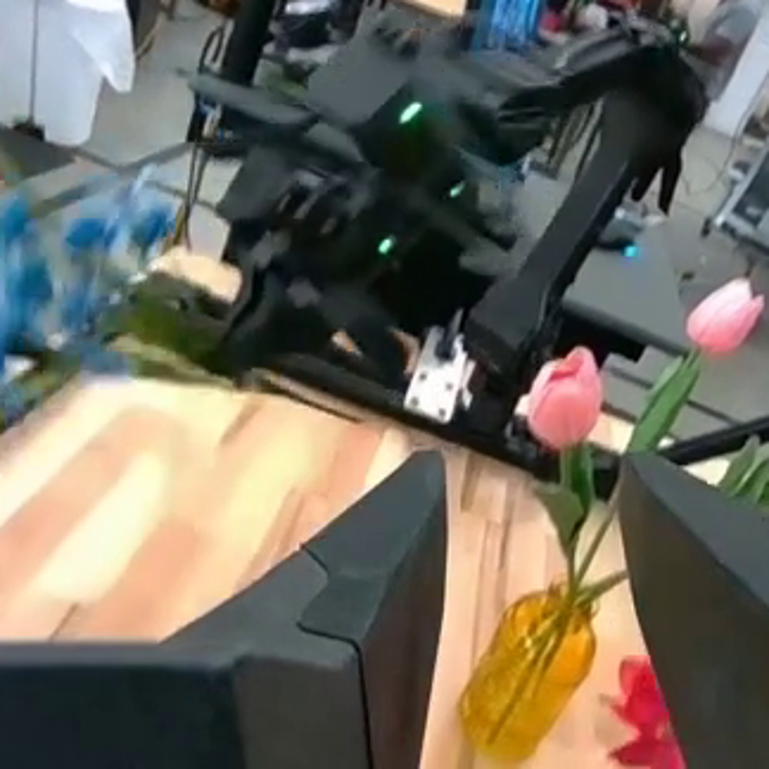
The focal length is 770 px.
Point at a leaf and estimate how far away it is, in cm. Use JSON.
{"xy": [668, 397], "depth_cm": 45.2}
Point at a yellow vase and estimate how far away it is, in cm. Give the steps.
Pixel: (537, 661)
Edge pixels: (486, 652), (570, 697)
Size in pixels = √((570 - 486)² + (697 - 652)²) = 95 px
Actual size ≈ 6.0 cm
Distance = focal length × actual size / size in pixels = 770 × 6.0 / 95 = 48.6 cm
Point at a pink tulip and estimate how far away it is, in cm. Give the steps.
Pixel: (563, 409)
Edge pixels: (546, 363), (584, 439)
Size in pixels = √((584 - 546)² + (439 - 363)²) = 85 px
Actual size ≈ 3.6 cm
Distance = focal length × actual size / size in pixels = 770 × 3.6 / 85 = 32.6 cm
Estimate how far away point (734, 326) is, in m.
0.450
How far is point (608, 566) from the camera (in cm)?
71.8
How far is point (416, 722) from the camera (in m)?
0.082
